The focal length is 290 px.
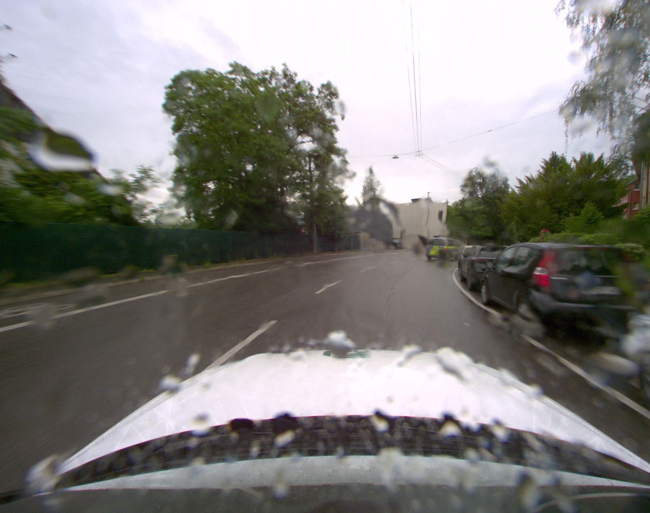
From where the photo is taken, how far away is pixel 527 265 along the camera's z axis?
4668mm

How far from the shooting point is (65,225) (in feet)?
30.9

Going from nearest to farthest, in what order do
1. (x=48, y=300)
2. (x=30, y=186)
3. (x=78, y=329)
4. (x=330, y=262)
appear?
(x=78, y=329)
(x=48, y=300)
(x=30, y=186)
(x=330, y=262)

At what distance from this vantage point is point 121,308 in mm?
6638

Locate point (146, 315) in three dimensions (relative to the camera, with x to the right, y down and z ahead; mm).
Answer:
(-3480, 1140, 5937)

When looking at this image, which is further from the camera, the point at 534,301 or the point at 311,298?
the point at 311,298

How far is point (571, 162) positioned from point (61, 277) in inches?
1274

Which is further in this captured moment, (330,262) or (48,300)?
(330,262)

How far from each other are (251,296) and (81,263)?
6.47m

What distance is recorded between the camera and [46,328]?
5211 mm

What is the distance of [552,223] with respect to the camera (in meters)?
20.0

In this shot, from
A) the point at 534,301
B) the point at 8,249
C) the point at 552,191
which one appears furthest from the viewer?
the point at 552,191

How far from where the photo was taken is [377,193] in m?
61.0

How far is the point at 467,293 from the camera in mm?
8560

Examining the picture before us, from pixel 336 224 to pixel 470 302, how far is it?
2087 centimetres

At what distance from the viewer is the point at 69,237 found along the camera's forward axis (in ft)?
31.4

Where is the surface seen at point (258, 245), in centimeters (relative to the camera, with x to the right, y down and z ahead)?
(-442, -76, 1959)

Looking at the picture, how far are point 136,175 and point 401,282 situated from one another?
36.9 feet

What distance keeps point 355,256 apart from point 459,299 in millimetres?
17516

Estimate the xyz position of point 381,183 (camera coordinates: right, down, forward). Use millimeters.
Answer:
(12575, -16045, 62172)

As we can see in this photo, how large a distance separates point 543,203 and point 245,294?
22.9 meters

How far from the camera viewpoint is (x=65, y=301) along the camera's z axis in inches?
283

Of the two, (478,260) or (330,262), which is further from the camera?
(330,262)
